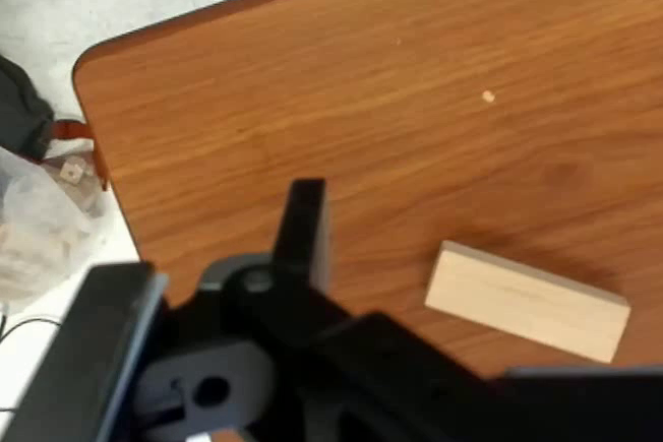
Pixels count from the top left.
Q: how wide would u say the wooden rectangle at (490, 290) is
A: It measures about 1.3 inches.
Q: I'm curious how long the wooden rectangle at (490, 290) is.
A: I'd guess 3.6 inches.
